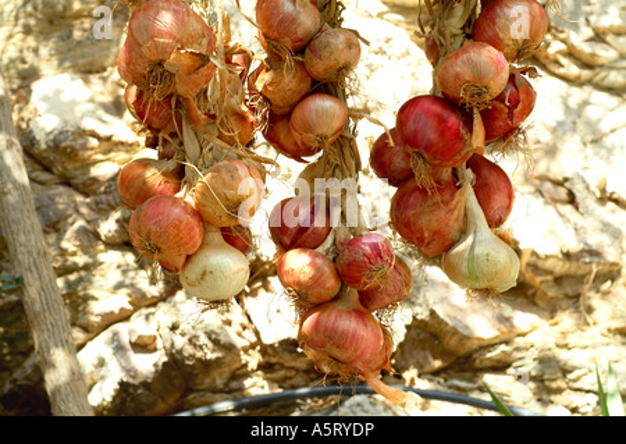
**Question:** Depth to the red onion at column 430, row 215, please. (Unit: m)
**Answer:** 0.861 m

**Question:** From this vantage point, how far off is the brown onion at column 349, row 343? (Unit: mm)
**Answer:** 860 mm

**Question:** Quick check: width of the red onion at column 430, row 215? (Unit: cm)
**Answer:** 6.9 cm

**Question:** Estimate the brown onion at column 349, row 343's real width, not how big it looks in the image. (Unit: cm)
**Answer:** 6.8 cm

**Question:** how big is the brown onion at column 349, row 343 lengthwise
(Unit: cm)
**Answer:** 12.2 cm

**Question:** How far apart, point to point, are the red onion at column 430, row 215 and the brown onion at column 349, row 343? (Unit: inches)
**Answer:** 5.3 in

